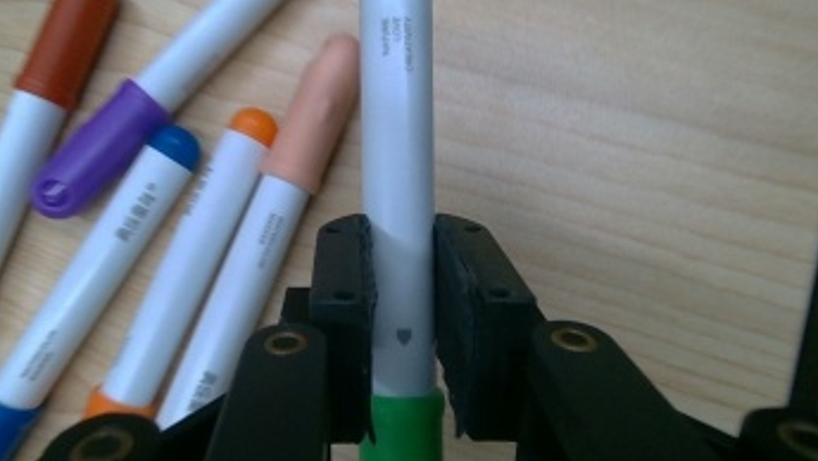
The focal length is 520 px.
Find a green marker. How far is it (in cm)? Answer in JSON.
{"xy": [400, 459], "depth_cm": 9.4}
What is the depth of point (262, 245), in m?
0.142
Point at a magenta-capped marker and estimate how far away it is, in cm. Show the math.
Location: (91, 160)
Edge pixels: (40, 213), (150, 98)
Span in the image = √((150 - 40)² + (213 - 98)²) = 159 px
Actual span ≈ 4.6 cm
Distance = focal length · actual span / span in the image = 520 · 4.6 / 159 = 15.0 cm
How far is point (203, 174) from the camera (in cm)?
16.0
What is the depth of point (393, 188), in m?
0.103
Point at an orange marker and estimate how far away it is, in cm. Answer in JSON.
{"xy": [51, 81], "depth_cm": 15.5}
